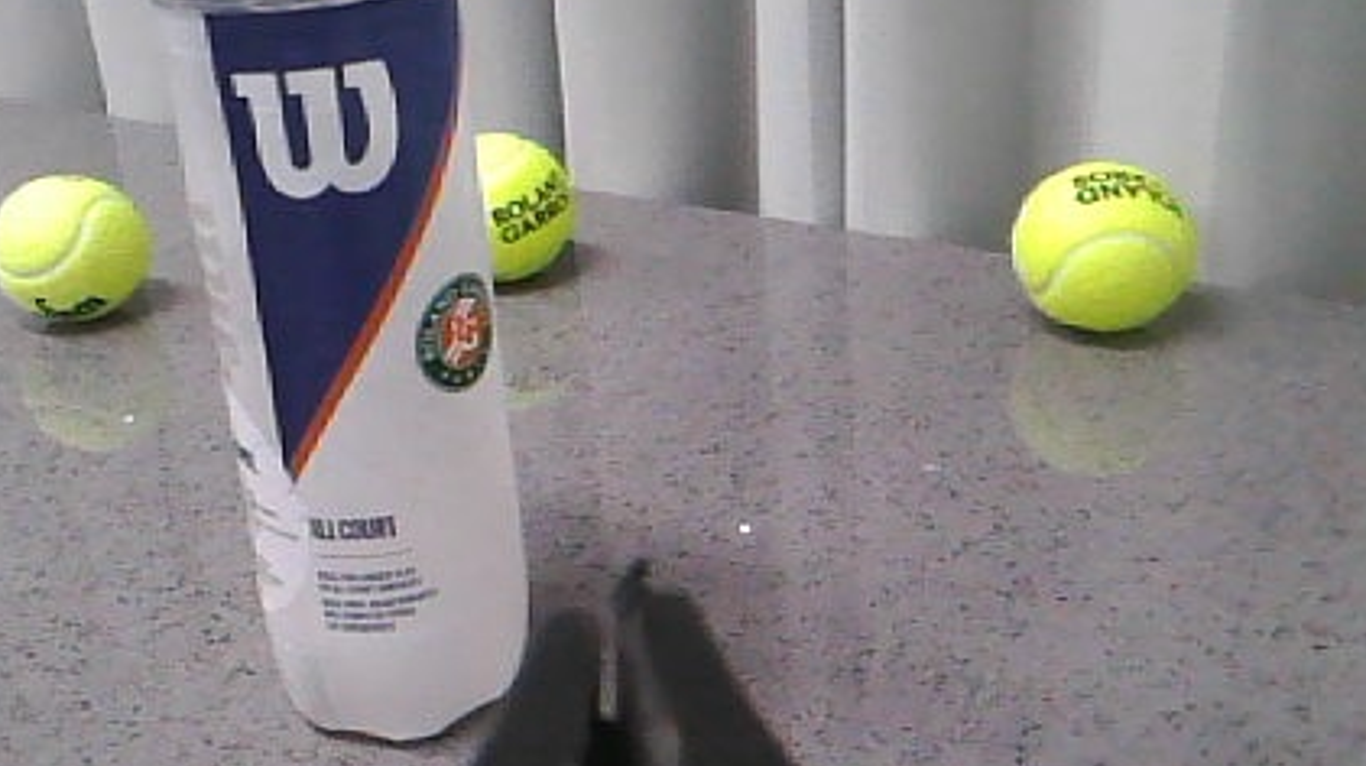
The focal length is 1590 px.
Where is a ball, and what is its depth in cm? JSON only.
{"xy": [1101, 238], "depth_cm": 59.9}
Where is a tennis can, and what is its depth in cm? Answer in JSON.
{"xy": [316, 53], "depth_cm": 34.5}
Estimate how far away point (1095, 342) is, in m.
0.628
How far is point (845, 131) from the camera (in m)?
0.745
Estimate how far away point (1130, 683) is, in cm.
43.0
